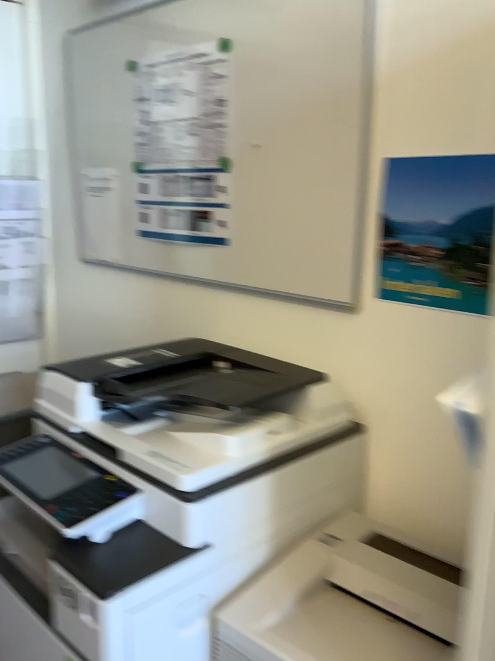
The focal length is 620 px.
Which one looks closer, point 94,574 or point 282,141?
point 94,574

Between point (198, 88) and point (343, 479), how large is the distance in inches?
40.3

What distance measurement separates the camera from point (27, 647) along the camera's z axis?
1.31 m

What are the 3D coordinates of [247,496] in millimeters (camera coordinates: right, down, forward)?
(0, 323, 1204)

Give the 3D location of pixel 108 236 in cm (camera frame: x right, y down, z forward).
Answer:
(-46, -31, 205)

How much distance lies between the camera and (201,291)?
1.77 meters

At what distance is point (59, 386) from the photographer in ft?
5.05

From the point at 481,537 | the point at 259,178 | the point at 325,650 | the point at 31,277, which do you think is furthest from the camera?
the point at 31,277

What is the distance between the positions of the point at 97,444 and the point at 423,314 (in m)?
0.71

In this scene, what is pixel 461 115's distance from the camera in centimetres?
106

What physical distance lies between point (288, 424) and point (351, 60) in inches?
30.7

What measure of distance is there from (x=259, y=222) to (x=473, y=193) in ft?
2.00

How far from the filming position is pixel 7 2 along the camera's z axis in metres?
2.13

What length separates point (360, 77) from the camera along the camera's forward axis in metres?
1.28

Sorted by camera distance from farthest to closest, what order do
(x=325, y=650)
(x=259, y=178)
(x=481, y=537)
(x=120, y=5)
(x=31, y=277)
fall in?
1. (x=31, y=277)
2. (x=120, y=5)
3. (x=259, y=178)
4. (x=325, y=650)
5. (x=481, y=537)

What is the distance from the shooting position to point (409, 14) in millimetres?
1167

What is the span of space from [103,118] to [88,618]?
5.00 feet

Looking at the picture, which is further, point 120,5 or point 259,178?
point 120,5

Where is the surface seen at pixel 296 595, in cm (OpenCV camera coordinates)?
(9, 48, 113)

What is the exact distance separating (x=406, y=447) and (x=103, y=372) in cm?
70

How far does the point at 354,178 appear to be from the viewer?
1.31 metres

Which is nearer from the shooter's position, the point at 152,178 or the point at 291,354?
the point at 291,354

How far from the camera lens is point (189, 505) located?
1.11 metres
